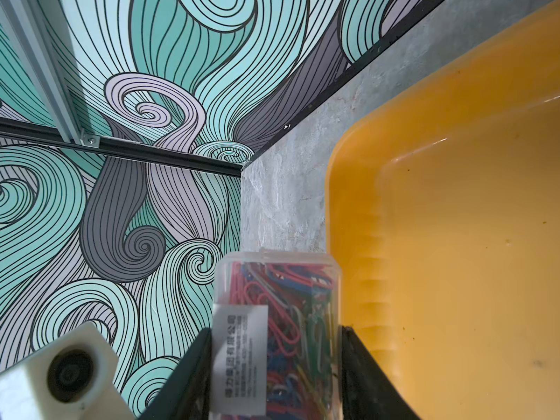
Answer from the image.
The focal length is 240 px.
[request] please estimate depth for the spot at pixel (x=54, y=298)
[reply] 0.483 meters.
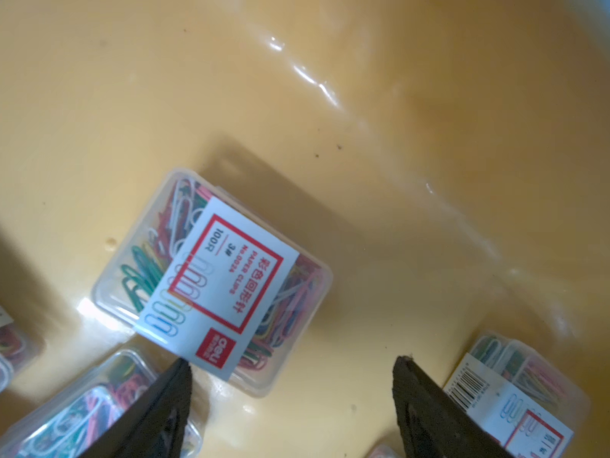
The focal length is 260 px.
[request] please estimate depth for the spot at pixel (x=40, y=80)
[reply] 0.090 meters.
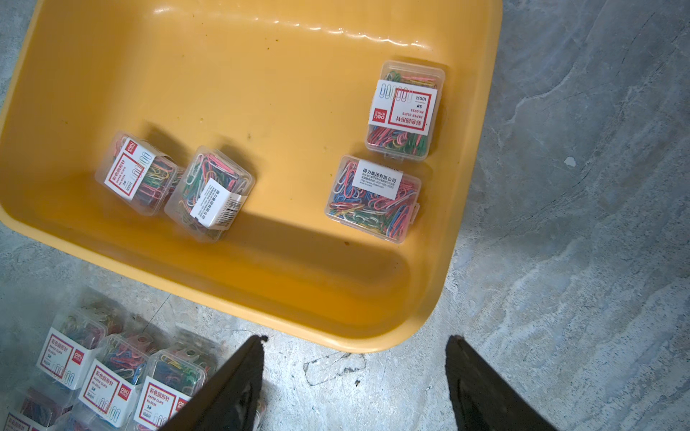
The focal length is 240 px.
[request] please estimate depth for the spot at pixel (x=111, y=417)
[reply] 0.207 meters.
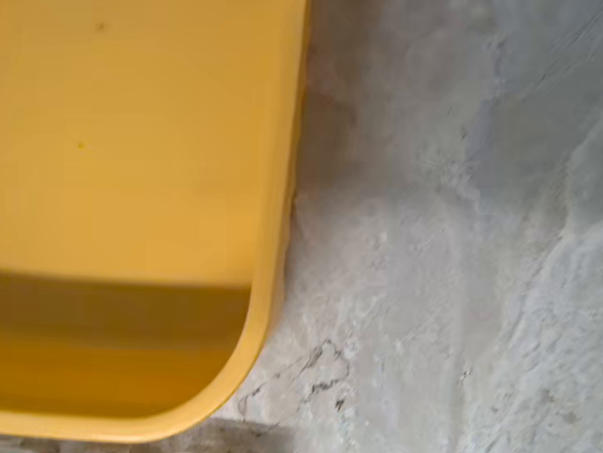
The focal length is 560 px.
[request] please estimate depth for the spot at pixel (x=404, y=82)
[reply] 0.271 meters.
